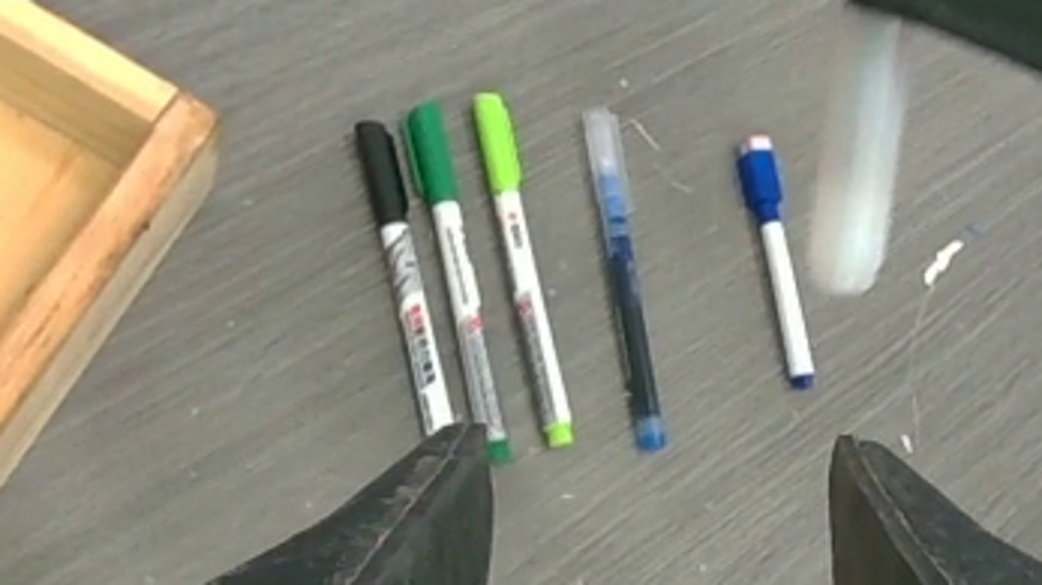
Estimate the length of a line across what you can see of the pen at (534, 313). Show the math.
True size ≈ 14.1 cm
Edges: (487, 93), (563, 445)
Size in pixels = sqrt((563 - 487)^2 + (445 - 93)^2) = 360 px
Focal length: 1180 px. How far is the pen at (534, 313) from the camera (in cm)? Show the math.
Distance from the camera = focal length * true size / size in pixels = 1180 * 14.1 / 360 = 46.2 cm
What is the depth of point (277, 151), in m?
0.43
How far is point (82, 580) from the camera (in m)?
0.36
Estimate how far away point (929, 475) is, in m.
0.50
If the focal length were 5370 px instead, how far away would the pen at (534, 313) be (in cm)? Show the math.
Distance from the camera = focal length * true size / size in pixels = 5370 * 14.1 / 360 = 210.3 cm
